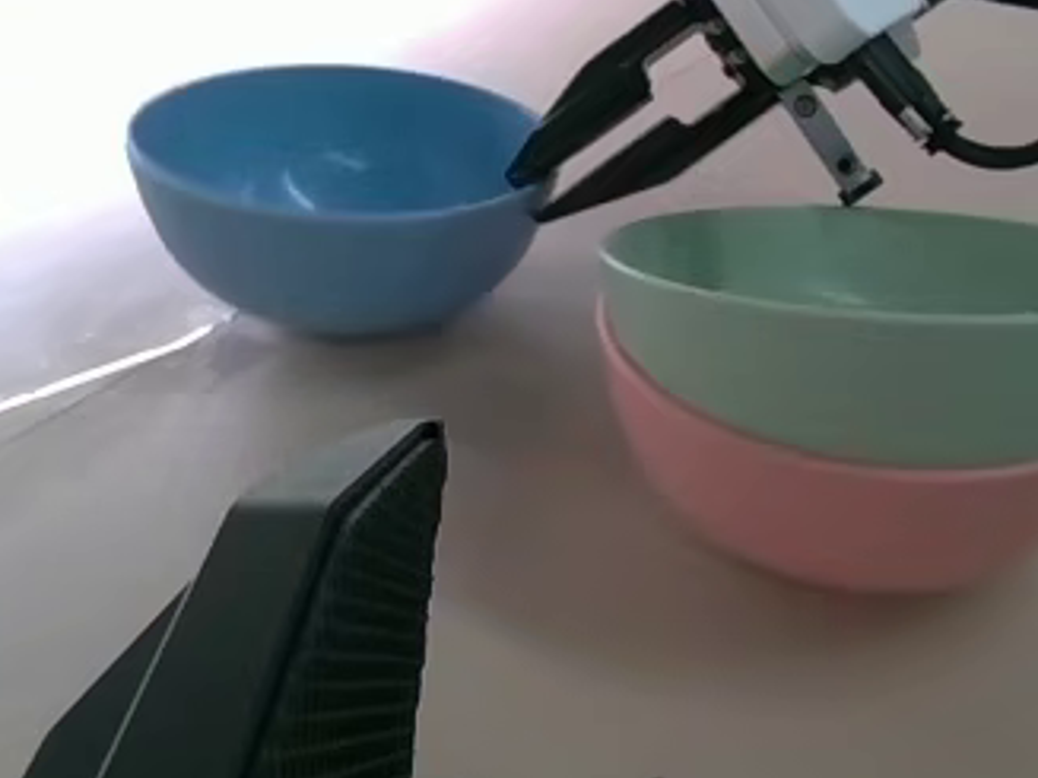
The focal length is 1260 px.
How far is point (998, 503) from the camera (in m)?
0.254
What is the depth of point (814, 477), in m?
0.254
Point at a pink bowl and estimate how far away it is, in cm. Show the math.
Pixel: (836, 500)
Endpoints: (618, 412), (1026, 554)
Size in pixels = √((1026 − 618)² + (554 − 412)²) = 432 px
Actual size ≈ 9.5 cm
Distance from the camera = focal length × actual size / size in pixels = 1260 × 9.5 / 432 = 27.7 cm
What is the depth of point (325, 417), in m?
0.349
